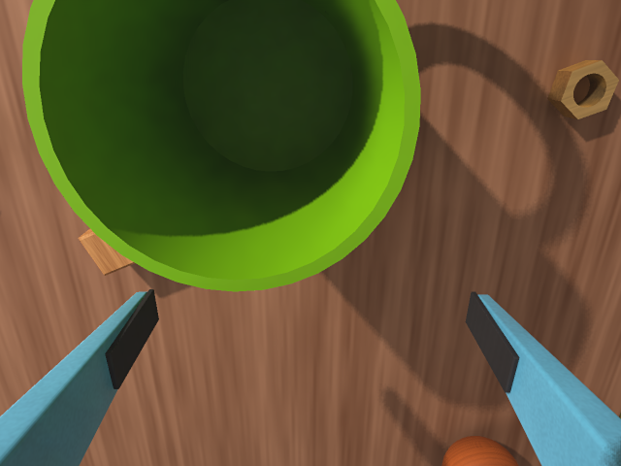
- How far is point <595, 323> from me, looking through this camera?
- 21.6 centimeters.
- Checking: how far is the mug at <224, 128> from my camera right now?
- 17.2 centimeters.
- How far does the nut at <595, 94> lie from the point of view of this shot?
- 16.6 centimeters.
- From where this photo was taken, how far away is point <450, 70>?
- 16.7 centimeters.
- I'm trying to figure out if point <280, 211> or point <568, 32> is closer to the camera. Which?
- Point <280, 211>.
- Estimate the distance from the camera to point <203, 33>.
- 15.8 centimeters.
- What's the depth to point <317, 342>?
- 21.9 centimeters.
